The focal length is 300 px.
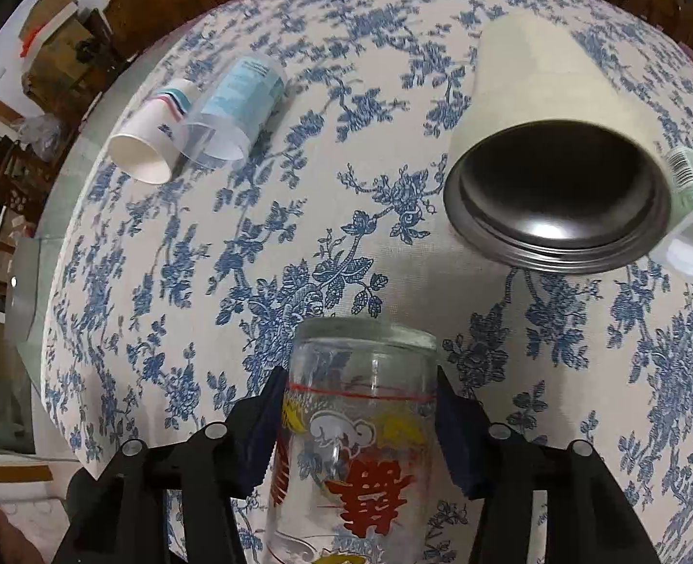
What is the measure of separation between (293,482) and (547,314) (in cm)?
12.8

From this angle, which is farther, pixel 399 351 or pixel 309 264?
pixel 309 264

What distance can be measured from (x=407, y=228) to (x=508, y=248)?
5.2 cm

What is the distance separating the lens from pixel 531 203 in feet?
0.386

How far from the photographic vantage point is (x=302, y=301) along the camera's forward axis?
15.3 cm

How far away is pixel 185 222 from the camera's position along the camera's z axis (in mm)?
198

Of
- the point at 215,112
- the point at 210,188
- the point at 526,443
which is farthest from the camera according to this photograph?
the point at 210,188

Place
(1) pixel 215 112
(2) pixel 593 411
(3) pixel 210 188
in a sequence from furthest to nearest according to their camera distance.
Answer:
1. (3) pixel 210 188
2. (1) pixel 215 112
3. (2) pixel 593 411

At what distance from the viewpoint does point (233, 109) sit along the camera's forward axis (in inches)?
6.16

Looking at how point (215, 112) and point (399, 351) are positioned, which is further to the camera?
point (215, 112)

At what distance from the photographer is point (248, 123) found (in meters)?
0.170

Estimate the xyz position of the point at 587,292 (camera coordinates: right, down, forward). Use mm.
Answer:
(120, 3, 113)

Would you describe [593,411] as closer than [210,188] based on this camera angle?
Yes

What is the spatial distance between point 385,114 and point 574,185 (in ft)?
0.410

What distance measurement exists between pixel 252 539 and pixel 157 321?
160 mm

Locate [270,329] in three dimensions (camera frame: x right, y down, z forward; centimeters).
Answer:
(-4.1, 2.5, 15.5)

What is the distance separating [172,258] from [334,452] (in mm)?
183

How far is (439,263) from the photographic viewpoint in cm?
13.9

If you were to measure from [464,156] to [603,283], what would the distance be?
0.109m

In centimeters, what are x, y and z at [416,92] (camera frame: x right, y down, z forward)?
(4.7, -13.2, 17.3)

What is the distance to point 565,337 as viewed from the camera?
0.112 metres

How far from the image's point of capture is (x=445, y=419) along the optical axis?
88mm

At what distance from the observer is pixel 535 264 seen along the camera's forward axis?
121 millimetres
